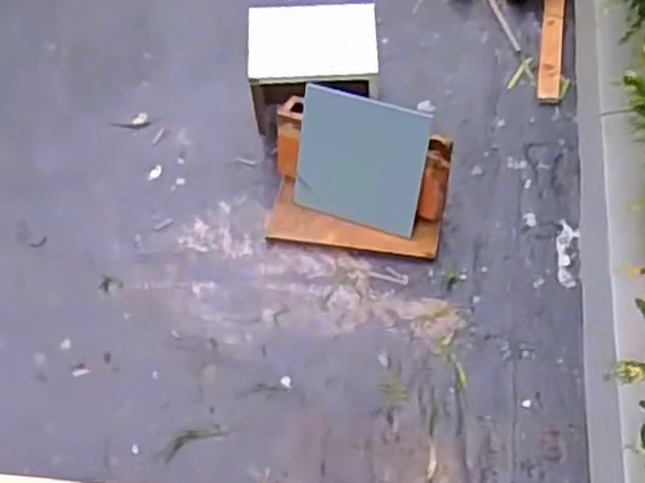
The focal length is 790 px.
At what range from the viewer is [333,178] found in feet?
5.799

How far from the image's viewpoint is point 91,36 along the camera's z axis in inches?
89.26

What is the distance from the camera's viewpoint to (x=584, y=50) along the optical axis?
7.019 feet

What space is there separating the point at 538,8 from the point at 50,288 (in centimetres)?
151.1

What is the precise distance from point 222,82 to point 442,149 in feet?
2.222

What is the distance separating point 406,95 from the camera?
2063 mm

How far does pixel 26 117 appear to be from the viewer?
80.33 inches

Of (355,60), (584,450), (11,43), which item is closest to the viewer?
(584,450)

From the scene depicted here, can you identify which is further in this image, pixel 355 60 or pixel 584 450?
pixel 355 60

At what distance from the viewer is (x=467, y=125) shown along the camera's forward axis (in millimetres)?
1997

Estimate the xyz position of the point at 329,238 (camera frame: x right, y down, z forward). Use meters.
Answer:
(0.017, -0.006, 1.798)

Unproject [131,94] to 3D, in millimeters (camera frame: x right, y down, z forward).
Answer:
(-497, -384, 2077)

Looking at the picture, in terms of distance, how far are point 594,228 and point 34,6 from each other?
1.787 m

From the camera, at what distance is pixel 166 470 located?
1.545 metres

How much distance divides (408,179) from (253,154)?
438 millimetres

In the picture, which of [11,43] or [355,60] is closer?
[355,60]

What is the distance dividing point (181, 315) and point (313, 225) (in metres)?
0.356

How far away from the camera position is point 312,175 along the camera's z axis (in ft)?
5.834

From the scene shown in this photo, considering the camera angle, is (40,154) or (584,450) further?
(40,154)

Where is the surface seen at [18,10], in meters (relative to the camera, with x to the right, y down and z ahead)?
(-0.929, -0.707, 2.443)

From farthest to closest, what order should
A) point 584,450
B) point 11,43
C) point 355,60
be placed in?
point 11,43
point 355,60
point 584,450

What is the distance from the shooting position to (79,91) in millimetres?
2111

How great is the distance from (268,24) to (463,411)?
3.305 feet
